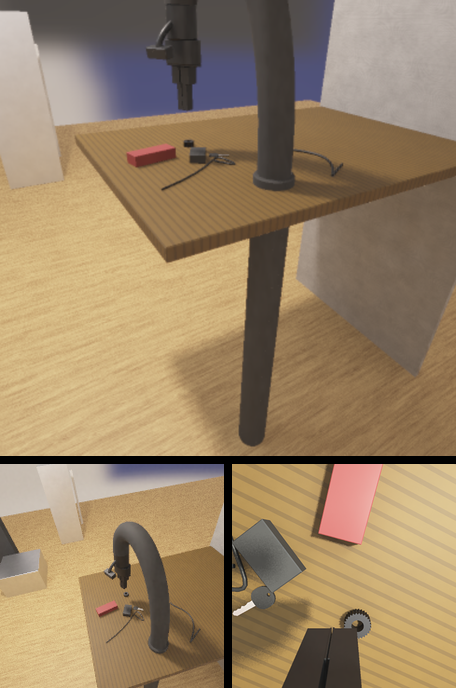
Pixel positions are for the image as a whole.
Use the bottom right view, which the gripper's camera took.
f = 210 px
Work out how far the gear @ <358, 616> is from the camera's viewpoint.
(a) 0.963 m (b) 0.222 m (c) 0.463 m (d) 2.003 m
Answer: (b) 0.222 m
What is the direct line distance between the key @ <258, 600> and the block @ <268, 555>?
(a) 0.060 m (b) 0.194 m (c) 0.108 m
Answer: (a) 0.060 m
Relative to the camera, is the block @ <268, 555> nearer than the spot at <379, 645>?
(a) No (b) Yes
Answer: (b) Yes
how far apart the spot at <392, 632> and the gear @ <358, 616>
(a) 0.016 m (b) 0.023 m (c) 0.033 m (d) 0.049 m
Answer: (d) 0.049 m
I want to know how far the spot at <376, 576> is from the spot at <389, 618>.
(a) 0.023 m (b) 0.079 m (c) 0.034 m (d) 0.052 m
Answer: (d) 0.052 m
Check whether the distance from the camera to the key @ <258, 600> is below 0.1 m.
(a) No (b) Yes
Answer: (a) No
